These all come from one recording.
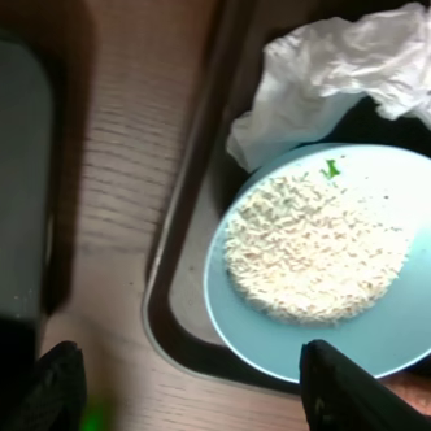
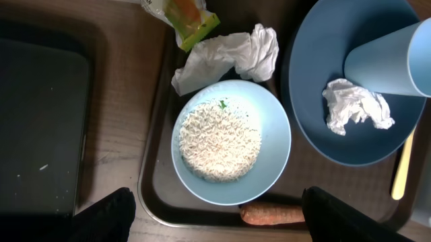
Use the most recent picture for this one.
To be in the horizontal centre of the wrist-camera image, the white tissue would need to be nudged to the left.
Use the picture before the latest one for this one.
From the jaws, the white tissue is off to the right as seen in the photo.
